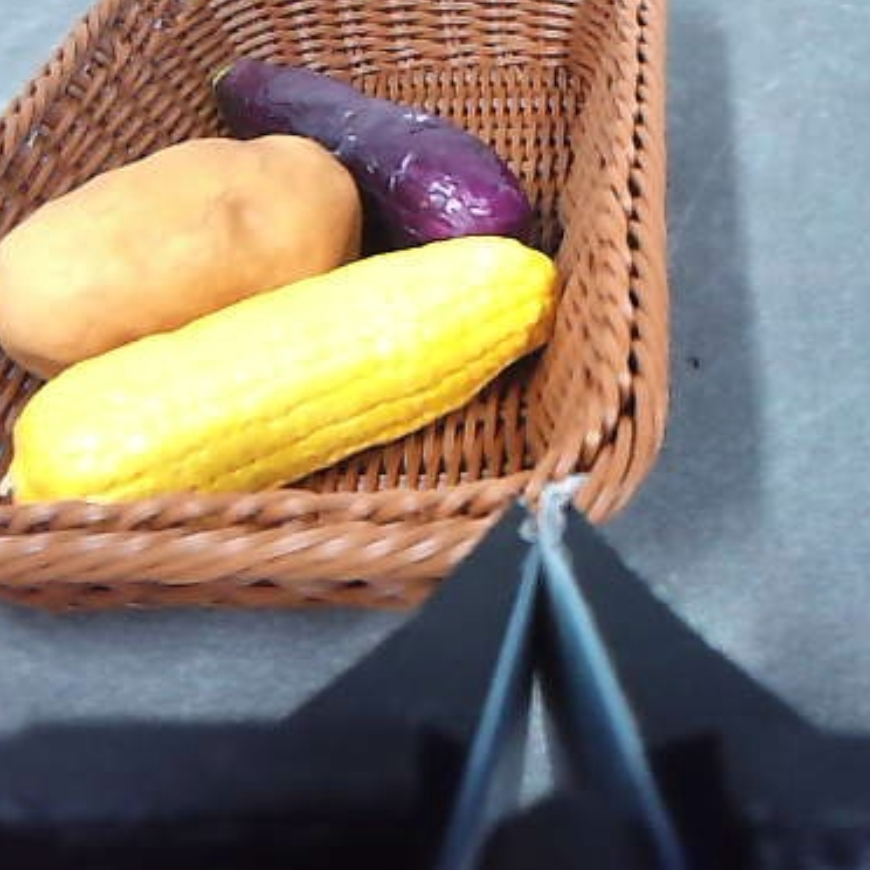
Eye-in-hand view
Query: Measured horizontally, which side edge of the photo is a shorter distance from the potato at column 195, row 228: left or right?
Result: Left
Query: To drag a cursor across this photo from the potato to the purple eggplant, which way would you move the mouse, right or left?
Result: Right
